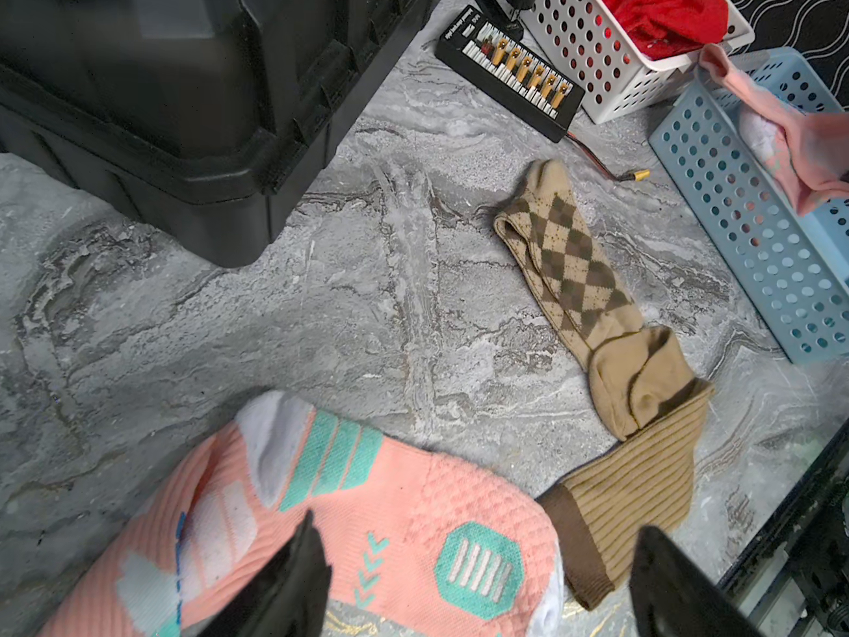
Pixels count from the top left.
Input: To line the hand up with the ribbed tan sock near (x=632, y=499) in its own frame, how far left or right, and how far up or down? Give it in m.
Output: right 0.107 / down 0.168
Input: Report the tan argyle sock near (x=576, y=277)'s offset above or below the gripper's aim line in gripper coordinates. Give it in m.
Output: down 0.055
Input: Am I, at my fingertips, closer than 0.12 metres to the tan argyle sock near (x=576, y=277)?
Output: No.
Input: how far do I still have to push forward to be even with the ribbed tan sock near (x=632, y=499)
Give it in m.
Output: 0.158
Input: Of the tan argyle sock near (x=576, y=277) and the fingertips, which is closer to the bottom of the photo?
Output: The fingertips.
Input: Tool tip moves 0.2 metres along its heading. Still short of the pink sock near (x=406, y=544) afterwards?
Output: No.
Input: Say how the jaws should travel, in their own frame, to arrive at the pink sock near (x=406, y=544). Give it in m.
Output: left 0.041 / down 0.128 / forward 0.096
